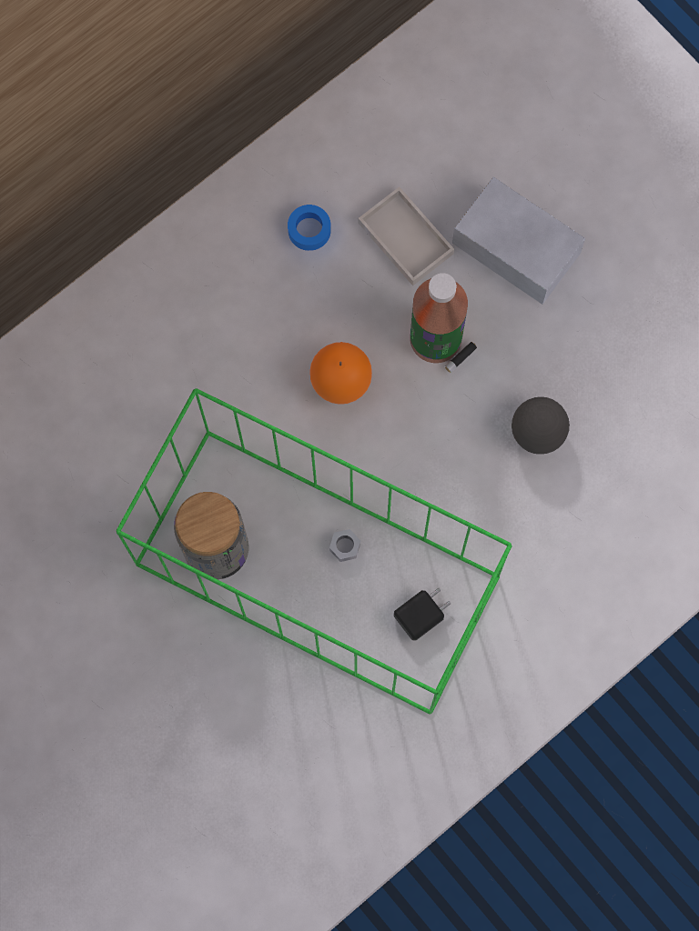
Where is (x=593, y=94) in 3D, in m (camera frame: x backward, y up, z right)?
(-2.364, 0.456, 0.300)

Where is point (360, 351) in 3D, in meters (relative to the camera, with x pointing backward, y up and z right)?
(-2.234, 0.132, 0.013)

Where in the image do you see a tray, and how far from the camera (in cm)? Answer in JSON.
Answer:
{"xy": [406, 235], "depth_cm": 231.8}

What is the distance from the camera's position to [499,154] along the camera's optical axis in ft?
7.698

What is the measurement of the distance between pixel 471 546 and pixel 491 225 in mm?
380

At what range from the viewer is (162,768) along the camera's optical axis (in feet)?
7.126

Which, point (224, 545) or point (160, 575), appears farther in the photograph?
point (160, 575)

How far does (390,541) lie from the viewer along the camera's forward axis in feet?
7.325

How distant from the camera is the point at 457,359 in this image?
2274 millimetres

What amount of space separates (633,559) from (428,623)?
0.826ft

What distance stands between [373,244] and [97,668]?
0.602 metres

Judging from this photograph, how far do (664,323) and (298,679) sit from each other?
607 mm

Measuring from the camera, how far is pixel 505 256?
7.413 feet

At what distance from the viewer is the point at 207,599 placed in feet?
7.212

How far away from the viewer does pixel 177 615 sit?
7.261 ft

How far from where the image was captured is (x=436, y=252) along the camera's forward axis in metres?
2.313

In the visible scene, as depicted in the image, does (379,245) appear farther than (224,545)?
Yes

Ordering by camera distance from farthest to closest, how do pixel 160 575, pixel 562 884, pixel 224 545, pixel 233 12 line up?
pixel 562 884, pixel 233 12, pixel 160 575, pixel 224 545
